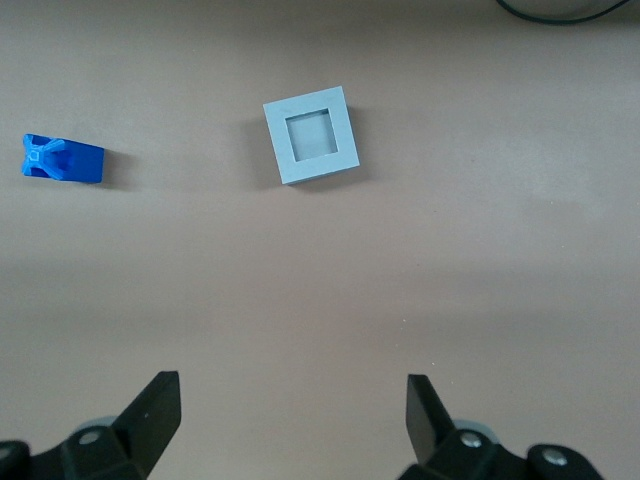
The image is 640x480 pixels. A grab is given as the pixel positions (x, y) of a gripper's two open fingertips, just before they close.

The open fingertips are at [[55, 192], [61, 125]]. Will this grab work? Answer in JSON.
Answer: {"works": true}

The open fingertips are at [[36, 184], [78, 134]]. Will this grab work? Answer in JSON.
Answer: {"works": true}

